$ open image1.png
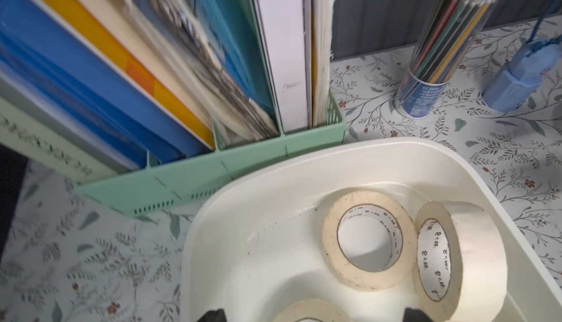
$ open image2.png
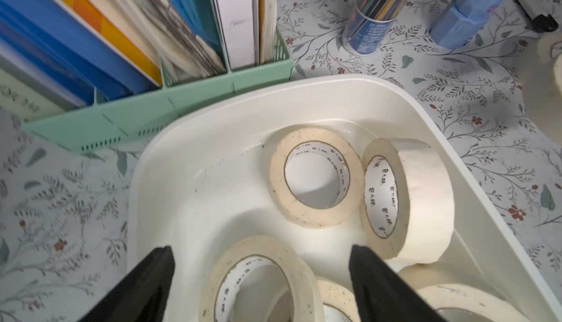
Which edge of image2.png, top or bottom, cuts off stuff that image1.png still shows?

top

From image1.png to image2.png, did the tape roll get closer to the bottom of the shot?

no

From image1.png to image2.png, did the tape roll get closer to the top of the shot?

yes

